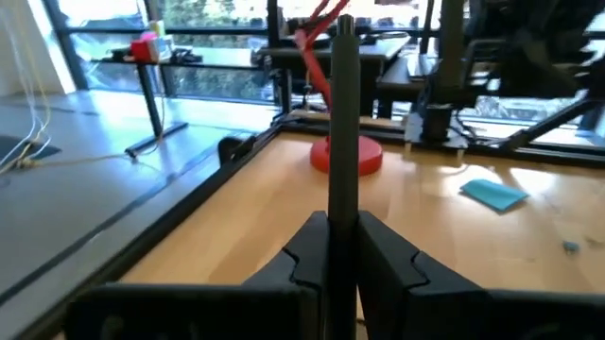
distance camera pixel (104, 124)
1. 11 ft
2. 5 ft
1
I want the one farther from the camera, pixel (130, 218) or the thin dark pen at (342, 142).
1. pixel (130, 218)
2. the thin dark pen at (342, 142)
1
Tell me the distance from the camera to pixel (375, 84).
1. 2 ft
2. 3 ft
2
How far from the camera would you say pixel (138, 150) is?
1. 9 ft
2. 35 ft
3. 17 ft
1
Estimate the real-world distance between pixel (375, 84) and pixel (104, 124).
1. 6 ft
2. 11 ft
2
Please report the distance between the lens and pixel (260, 88).
1. 1 ft
2. 11 ft
3. 2 ft
4. 5 ft
2
Based on this photo, what's the distance between pixel (216, 46) and the thin dark pen at (342, 142)?
1. 12 ft
2. 24 ft
1
is the camera less than 30 ft away from pixel (216, 46)
1. No
2. Yes
2
